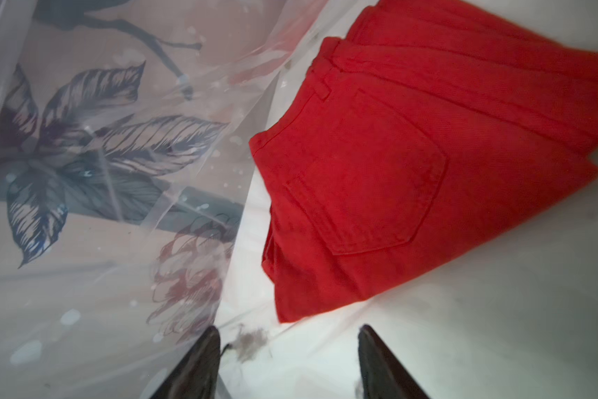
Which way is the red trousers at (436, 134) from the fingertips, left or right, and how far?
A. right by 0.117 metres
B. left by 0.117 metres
A
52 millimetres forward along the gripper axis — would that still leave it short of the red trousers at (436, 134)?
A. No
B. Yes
B
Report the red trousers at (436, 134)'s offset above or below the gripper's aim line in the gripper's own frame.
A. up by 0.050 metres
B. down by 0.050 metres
A
